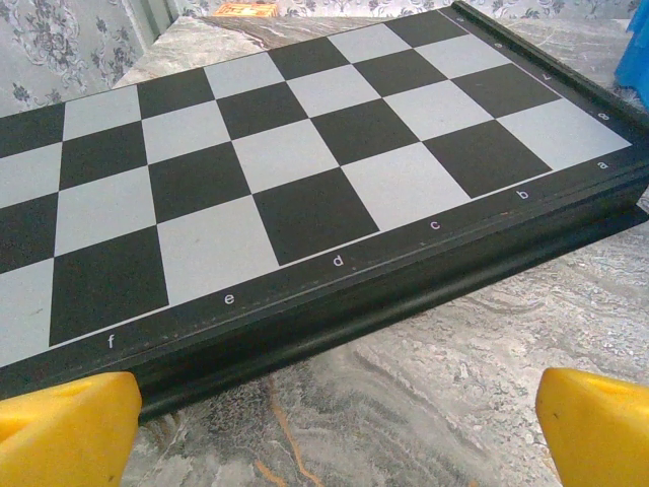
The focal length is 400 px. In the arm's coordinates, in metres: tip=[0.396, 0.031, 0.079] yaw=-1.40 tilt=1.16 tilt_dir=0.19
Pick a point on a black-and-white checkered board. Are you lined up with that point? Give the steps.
Black-and-white checkered board: pixel (154, 195)
Going straight down, the gripper lands at: (342, 458)
Gap right in the picture: about -0.078 m
Gap up in the picture: about 0.093 m
Picture right, in the arm's axes = (cos(yaw), sin(yaw)) = (cos(-1.40), sin(-1.40)) = (0.170, -0.985)
Picture up, in the arm's axes = (-sin(yaw), cos(yaw)) = (0.985, 0.170)
Move = gap right * picture right + gap up * picture up = -0.078 * (0.170, -0.985) + 0.093 * (0.985, 0.170) = (0.078, 0.093) m
Goal = tip + move = (0.396, 0.031) + (0.078, 0.093) = (0.474, 0.124) m
Length of the move = sqrt(0.078^2 + 0.093^2) = 0.121 m
Lined up (within 0.02 m)? 0.121 >= 0.02, so no
